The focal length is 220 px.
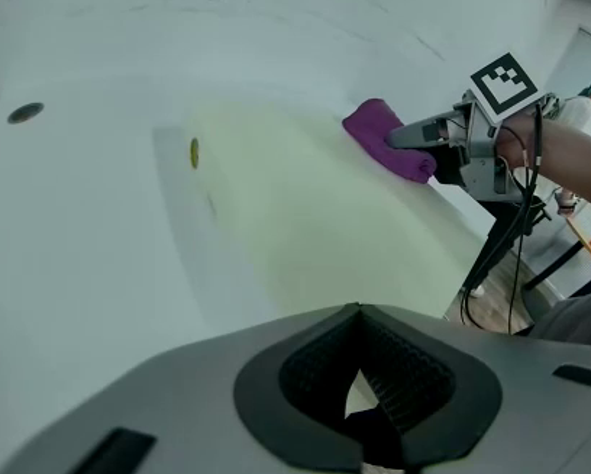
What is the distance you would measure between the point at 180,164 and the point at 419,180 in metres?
0.297

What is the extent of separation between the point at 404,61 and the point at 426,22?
0.589ft

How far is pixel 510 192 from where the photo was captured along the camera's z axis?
0.159 metres

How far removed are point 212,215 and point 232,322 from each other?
4.13 inches

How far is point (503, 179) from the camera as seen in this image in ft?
0.533

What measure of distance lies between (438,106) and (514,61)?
3.814 ft

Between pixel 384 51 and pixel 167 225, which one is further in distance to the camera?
pixel 384 51

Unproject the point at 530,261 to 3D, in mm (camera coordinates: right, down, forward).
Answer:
(2762, 433, 1695)

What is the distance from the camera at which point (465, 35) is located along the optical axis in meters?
0.561

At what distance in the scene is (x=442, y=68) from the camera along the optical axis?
0.698 metres

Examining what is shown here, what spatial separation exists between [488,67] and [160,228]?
0.351 m

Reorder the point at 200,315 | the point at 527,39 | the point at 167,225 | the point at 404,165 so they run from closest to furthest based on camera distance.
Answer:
the point at 200,315 < the point at 167,225 < the point at 404,165 < the point at 527,39

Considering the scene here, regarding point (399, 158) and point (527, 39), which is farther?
point (527, 39)

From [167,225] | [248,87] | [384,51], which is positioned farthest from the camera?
[384,51]

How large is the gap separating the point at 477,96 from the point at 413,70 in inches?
31.60

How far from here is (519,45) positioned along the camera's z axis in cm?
72.4

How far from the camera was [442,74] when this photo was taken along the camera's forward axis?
728 mm

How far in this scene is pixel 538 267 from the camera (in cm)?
164.4

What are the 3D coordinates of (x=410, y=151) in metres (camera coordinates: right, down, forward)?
(0.142, -0.107, 0.234)

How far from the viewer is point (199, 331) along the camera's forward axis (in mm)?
155

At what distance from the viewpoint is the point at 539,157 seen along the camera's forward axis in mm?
124

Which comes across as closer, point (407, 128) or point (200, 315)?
point (200, 315)

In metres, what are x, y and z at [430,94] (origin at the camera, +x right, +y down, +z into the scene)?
(0.656, -0.724, 0.818)
